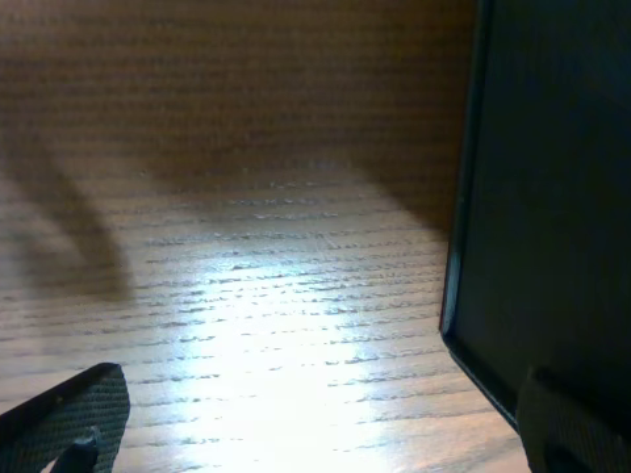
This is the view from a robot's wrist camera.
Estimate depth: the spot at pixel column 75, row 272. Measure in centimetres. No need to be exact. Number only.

11

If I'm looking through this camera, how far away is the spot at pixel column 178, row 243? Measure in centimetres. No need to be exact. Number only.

11

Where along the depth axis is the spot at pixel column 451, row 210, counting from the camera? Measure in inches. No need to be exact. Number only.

5

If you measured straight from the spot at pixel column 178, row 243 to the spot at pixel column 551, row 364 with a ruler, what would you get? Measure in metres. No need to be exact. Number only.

0.09

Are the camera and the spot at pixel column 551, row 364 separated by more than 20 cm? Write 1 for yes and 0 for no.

0

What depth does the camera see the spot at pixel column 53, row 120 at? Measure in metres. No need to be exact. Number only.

0.10

